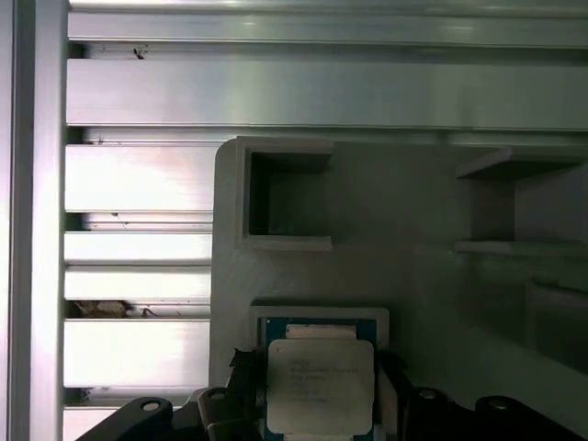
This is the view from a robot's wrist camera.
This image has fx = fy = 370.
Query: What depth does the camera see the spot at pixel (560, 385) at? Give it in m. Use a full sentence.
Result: Along the camera's viewing axis, the spot at pixel (560, 385) is 0.16 m out.
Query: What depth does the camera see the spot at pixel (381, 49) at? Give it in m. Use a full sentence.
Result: Along the camera's viewing axis, the spot at pixel (381, 49) is 0.17 m out.
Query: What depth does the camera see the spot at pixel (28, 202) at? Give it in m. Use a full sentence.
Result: Along the camera's viewing axis, the spot at pixel (28, 202) is 0.17 m out.
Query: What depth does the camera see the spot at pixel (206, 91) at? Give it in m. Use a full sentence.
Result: Along the camera's viewing axis, the spot at pixel (206, 91) is 0.17 m out.
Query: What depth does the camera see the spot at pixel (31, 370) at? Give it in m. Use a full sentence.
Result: Along the camera's viewing axis, the spot at pixel (31, 370) is 0.16 m out.
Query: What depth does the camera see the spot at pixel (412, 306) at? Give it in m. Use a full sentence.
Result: Along the camera's viewing axis, the spot at pixel (412, 306) is 0.16 m out.
